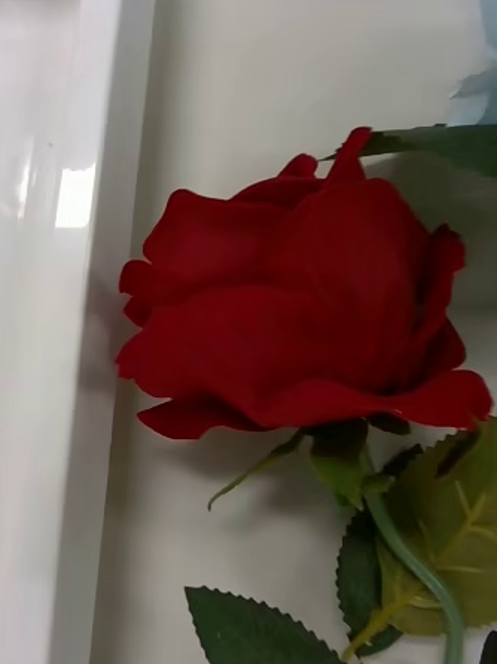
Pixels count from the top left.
Question: What's the range from the camera to pixel (x=347, y=572)? Measure in inches. Number only.
Answer: 6.5

Question: Which is nearer in depth, pixel (x=177, y=91) or pixel (x=122, y=232)?
Answer: pixel (x=122, y=232)

Question: What's the depth to pixel (x=177, y=358)? Measure in inches. Number only.
Answer: 5.5

Question: Report the depth value at pixel (x=100, y=599). Measure in inches. Number only.
Answer: 6.8

